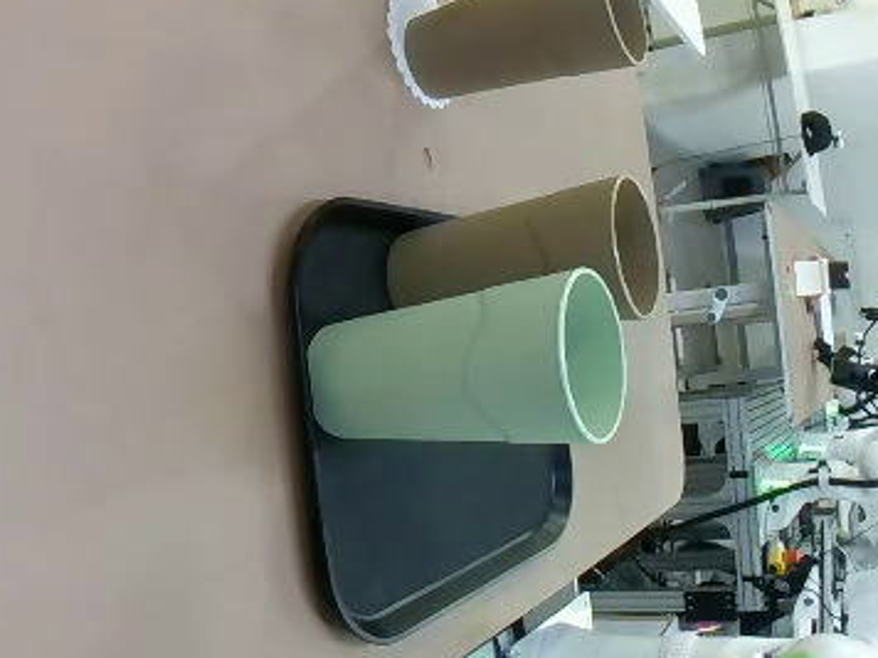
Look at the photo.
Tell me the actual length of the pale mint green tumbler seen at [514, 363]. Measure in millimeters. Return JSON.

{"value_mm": 170}

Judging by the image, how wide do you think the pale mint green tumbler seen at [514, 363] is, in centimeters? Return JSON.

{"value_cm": 7.3}

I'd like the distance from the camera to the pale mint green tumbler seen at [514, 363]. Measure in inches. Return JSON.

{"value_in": 16.1}

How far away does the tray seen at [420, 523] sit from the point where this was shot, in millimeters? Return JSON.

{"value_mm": 572}

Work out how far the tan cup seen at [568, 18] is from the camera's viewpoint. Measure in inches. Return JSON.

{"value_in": 21.4}

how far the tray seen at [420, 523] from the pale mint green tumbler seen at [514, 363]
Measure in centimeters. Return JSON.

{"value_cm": 20.3}

